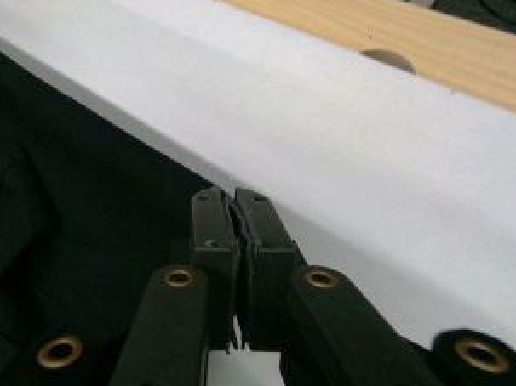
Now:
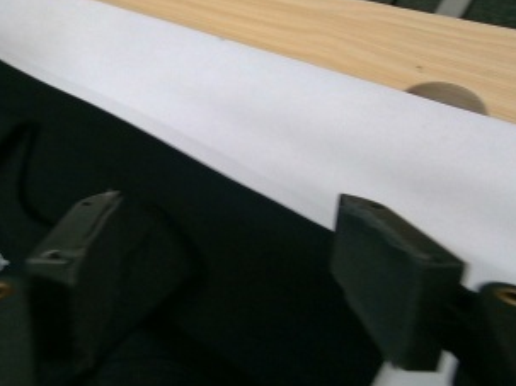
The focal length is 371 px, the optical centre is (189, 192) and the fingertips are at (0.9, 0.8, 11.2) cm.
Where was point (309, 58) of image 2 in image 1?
[284, 23]
